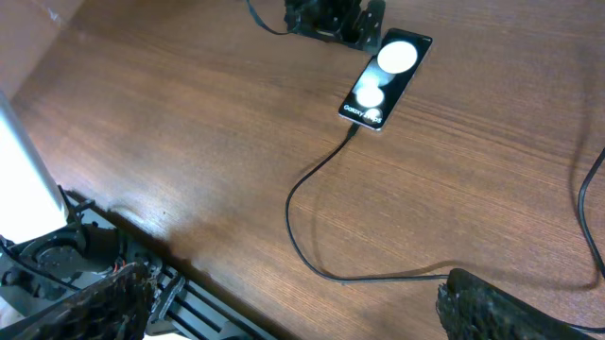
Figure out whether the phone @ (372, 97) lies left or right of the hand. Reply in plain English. For alignment with the phone @ (372, 97), the direction of travel is right.
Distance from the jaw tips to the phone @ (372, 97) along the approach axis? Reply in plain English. Along the tool axis, the phone @ (372, 97) sits beyond the tool tip by 378 millimetres.
